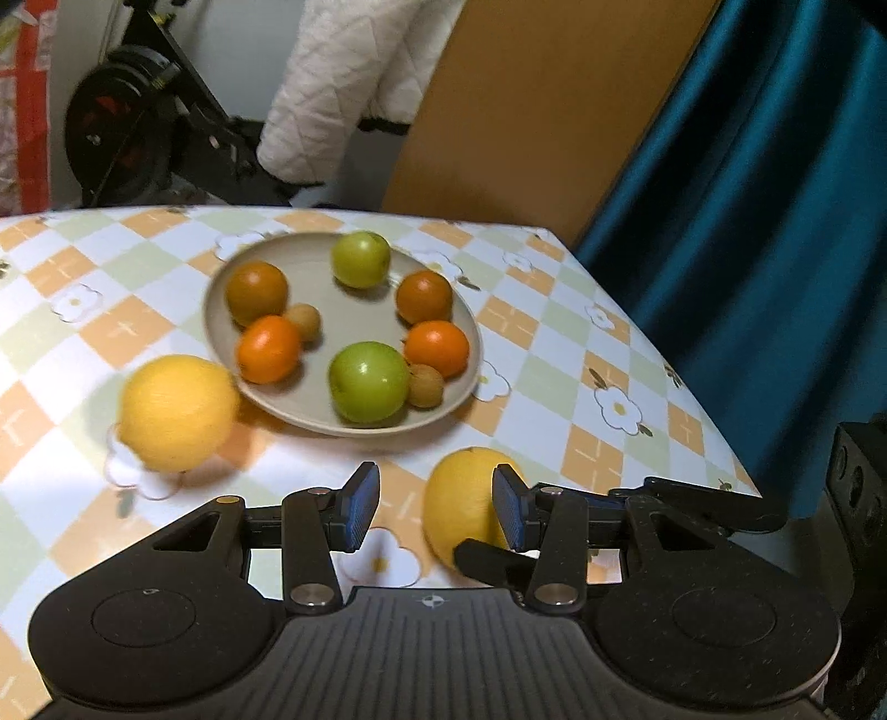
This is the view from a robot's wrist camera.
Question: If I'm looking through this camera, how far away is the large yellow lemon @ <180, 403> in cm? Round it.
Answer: 16 centimeters

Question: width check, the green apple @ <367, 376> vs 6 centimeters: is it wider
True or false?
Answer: false

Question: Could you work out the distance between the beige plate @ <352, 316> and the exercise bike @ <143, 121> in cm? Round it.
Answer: 100 centimeters

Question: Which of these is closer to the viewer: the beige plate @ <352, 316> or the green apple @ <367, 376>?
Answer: the green apple

